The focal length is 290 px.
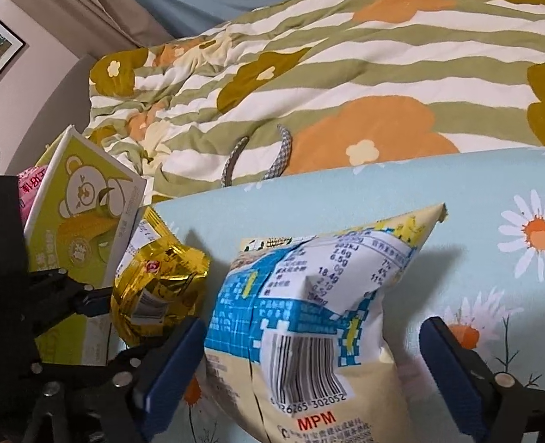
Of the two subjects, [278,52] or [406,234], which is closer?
[406,234]

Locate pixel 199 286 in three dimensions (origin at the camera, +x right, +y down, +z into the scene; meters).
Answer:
(-0.047, 0.041, 0.176)

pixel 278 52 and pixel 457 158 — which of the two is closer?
pixel 457 158

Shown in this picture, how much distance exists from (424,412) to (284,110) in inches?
20.62

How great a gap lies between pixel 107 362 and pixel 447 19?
0.825 metres

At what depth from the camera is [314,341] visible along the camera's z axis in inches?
3.05

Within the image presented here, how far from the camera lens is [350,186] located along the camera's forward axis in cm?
17.3

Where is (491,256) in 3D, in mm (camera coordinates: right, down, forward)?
(109, 16, 110)

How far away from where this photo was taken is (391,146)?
0.370m

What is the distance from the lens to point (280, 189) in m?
0.202

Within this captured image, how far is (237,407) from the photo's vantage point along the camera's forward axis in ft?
0.272

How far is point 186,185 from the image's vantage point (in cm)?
57.5

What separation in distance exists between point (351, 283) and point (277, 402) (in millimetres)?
42

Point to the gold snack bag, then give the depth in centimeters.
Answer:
(158,293), 16.1 centimeters

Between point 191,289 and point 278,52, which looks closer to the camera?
point 191,289

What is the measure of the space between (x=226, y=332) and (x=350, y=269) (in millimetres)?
45

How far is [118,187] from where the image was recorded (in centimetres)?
27.2

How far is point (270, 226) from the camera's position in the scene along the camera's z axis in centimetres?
19.2
